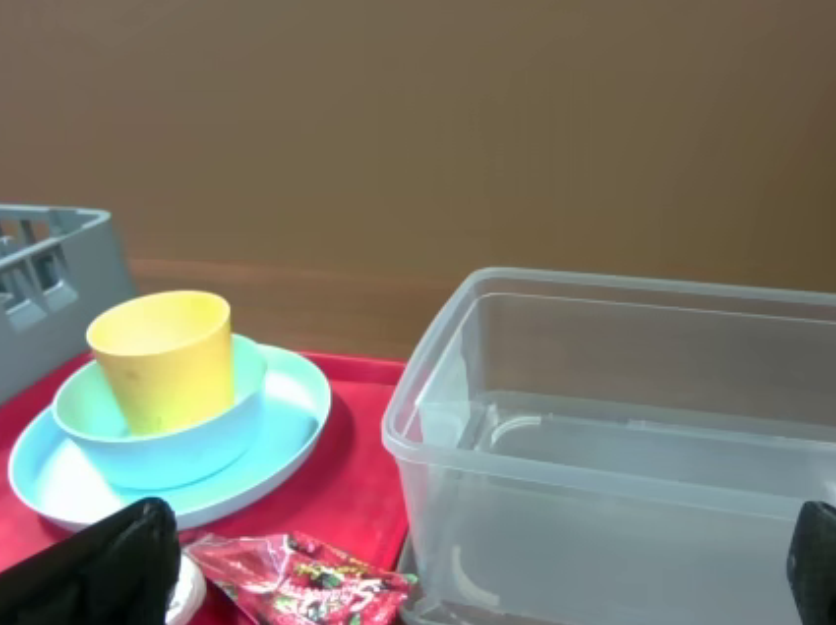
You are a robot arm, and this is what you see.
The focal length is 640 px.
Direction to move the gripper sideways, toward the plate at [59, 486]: left.
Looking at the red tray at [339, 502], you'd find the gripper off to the right in this shot.
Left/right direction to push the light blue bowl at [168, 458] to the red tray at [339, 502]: right.
